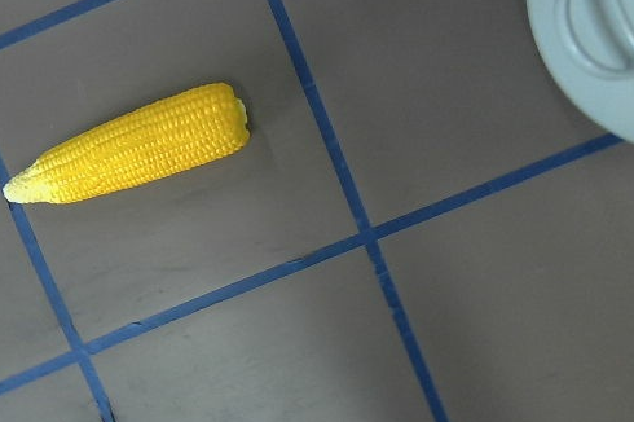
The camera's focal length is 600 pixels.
Locate the corn with one point. [133, 148]
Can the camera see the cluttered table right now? no
